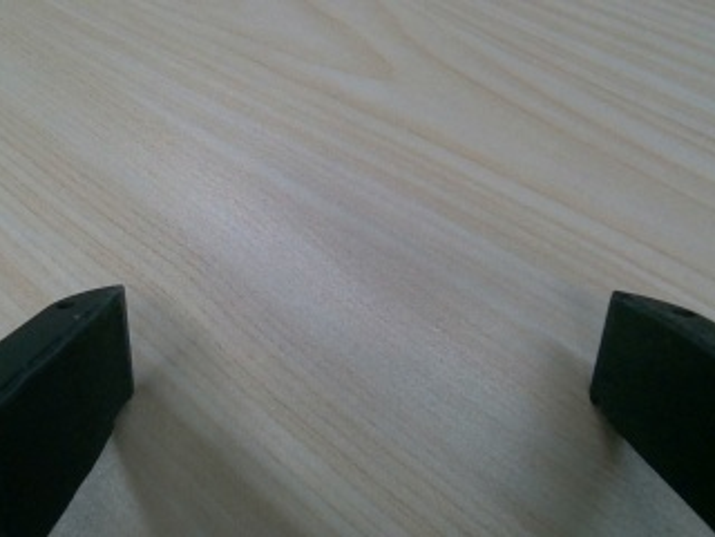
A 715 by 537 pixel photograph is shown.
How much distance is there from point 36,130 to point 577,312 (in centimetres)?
14.2

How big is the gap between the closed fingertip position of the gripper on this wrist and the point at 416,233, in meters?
0.02

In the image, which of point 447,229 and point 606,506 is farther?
point 447,229

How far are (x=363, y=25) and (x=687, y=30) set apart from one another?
0.326 feet

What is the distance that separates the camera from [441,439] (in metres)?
0.10

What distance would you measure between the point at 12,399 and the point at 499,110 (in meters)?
0.13

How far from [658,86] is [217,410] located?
0.15 metres

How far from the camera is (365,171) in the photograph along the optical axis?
124 millimetres

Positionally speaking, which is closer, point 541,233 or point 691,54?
point 541,233

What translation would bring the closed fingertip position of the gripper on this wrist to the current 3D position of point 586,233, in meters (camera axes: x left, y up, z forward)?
(-0.056, 0.015, 0.008)

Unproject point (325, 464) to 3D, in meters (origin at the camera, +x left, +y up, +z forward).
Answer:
(0.006, -0.037, 0.092)

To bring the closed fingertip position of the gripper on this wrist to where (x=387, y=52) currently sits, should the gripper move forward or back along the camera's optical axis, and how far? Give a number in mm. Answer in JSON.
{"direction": "forward", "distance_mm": 32}

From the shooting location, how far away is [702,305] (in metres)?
0.11

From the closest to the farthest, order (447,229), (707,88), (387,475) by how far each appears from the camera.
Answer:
(387,475), (447,229), (707,88)

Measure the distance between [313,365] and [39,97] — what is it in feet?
0.36

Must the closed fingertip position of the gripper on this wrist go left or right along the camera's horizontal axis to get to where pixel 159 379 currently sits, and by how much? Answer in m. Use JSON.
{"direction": "left", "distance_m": 0.038}

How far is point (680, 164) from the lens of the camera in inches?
5.23

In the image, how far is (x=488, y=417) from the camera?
0.10 m

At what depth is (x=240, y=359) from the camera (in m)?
0.10

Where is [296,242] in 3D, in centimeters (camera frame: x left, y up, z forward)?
(1.5, 0.6, 11.3)

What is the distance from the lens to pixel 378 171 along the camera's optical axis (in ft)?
0.41

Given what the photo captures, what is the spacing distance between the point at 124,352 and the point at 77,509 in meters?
0.03

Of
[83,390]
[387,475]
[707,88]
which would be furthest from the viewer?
[707,88]

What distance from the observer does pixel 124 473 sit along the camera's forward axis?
8.7 centimetres

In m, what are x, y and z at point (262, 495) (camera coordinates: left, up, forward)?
(0.018, -0.042, 0.088)

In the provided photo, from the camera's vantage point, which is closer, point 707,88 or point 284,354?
point 284,354

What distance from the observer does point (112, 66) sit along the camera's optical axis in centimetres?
13.5
